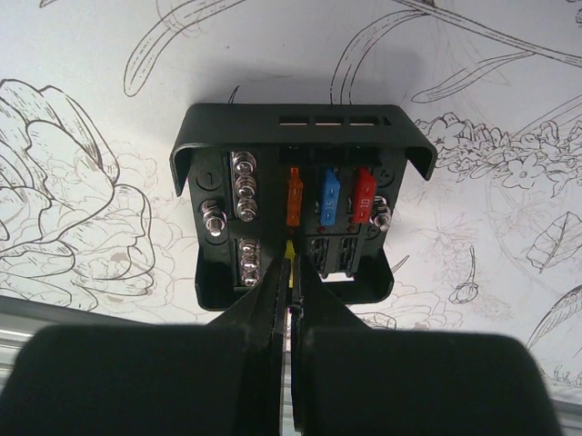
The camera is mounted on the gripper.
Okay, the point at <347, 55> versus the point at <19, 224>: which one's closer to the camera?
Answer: The point at <347, 55>, it seems.
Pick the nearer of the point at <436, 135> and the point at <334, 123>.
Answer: The nearer one is the point at <334, 123>.
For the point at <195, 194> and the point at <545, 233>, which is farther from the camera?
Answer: The point at <545, 233>, I'd say.
